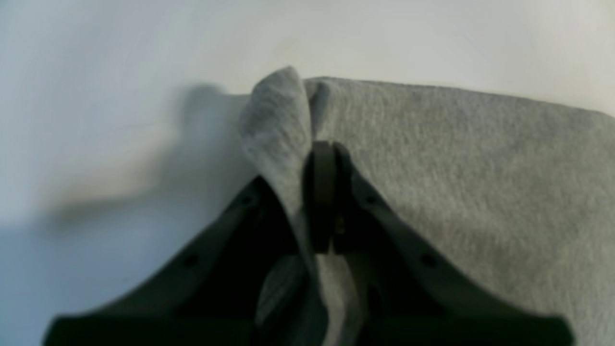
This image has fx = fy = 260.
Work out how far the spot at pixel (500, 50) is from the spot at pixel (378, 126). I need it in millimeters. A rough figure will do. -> About 94 millimeters, straight-line.
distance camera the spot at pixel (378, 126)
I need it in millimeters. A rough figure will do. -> It's about 124 millimeters away.
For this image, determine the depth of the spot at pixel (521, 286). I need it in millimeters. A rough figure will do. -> Depth: 125 millimeters.
